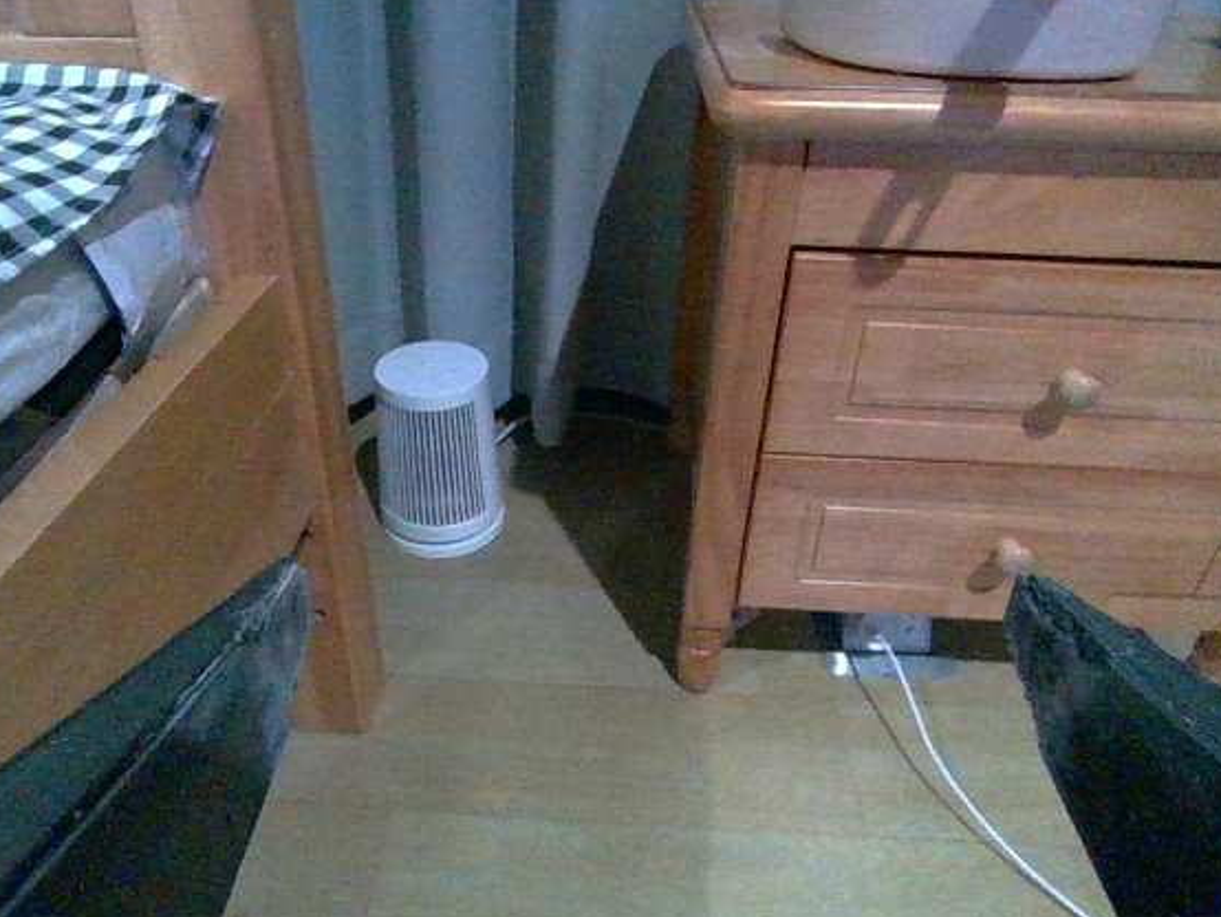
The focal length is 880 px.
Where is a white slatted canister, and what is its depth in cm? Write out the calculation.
Location: (439, 477)
Opposite edges: (435, 342), (445, 555)
Apparent size = sqrt((445 - 435)**2 + (555 - 342)**2) = 213 px
Actual size ~ 21.1 cm
Distance from the camera = focal length * actual size / apparent size = 880 * 21.1 / 213 = 87.2 cm
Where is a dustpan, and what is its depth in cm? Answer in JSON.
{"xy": [1061, 5], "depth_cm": 45.0}
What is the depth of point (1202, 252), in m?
0.492
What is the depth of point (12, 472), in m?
0.323
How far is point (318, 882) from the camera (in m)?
0.599
